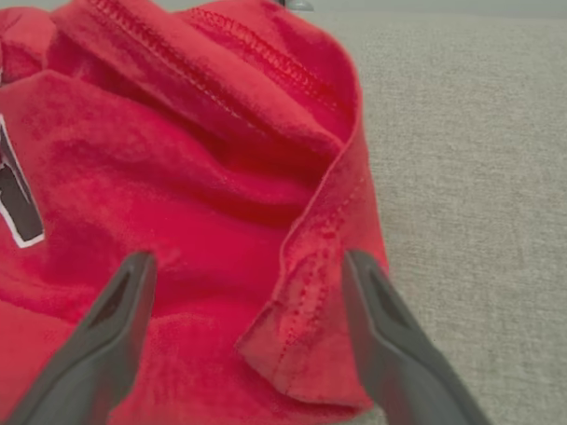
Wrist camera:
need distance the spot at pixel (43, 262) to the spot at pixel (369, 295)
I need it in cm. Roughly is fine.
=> That's roughly 12 cm.
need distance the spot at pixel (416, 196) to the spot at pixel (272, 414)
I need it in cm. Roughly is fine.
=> That's roughly 10 cm.
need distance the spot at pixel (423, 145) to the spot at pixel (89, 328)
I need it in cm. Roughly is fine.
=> That's roughly 17 cm.
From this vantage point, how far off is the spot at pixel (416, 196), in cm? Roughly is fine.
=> 18 cm, roughly.
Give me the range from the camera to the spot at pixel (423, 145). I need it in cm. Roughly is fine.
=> Somewhere near 21 cm.
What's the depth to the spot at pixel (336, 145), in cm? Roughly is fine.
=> Approximately 12 cm.
